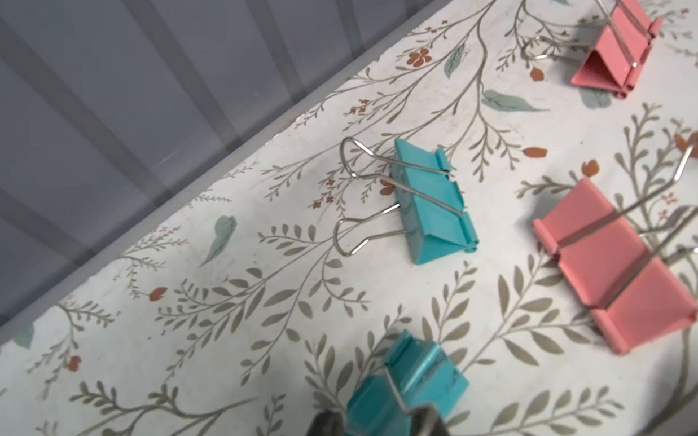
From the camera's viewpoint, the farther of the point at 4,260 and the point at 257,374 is the point at 4,260.
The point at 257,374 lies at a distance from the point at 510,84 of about 7.0 in.
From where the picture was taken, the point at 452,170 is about 6.9 in away.
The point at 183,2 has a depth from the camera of 8.1 in.
